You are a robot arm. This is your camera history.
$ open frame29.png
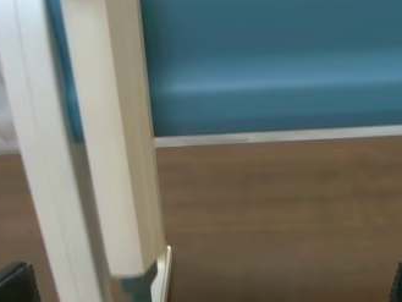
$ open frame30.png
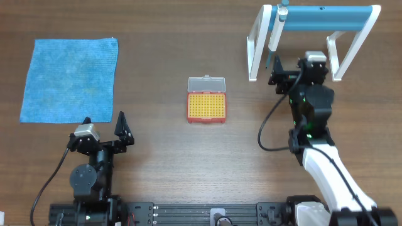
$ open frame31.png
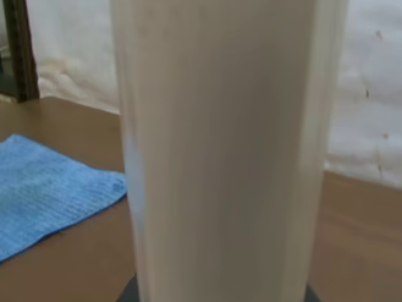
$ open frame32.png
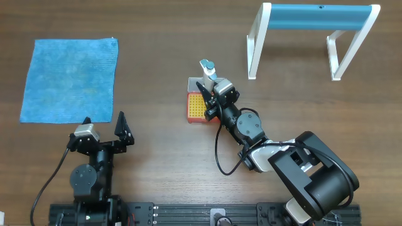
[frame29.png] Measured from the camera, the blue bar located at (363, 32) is 14.8 cm away.
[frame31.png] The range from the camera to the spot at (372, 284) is 34.1 cm.
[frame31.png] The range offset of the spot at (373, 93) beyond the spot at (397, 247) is 8.8 cm.
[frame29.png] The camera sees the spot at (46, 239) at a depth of 18.4 cm.
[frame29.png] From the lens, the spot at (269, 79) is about 16.0 cm away.
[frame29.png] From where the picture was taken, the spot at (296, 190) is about 44.0 cm away.
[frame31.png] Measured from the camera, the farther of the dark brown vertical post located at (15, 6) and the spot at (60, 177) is the dark brown vertical post located at (15, 6).
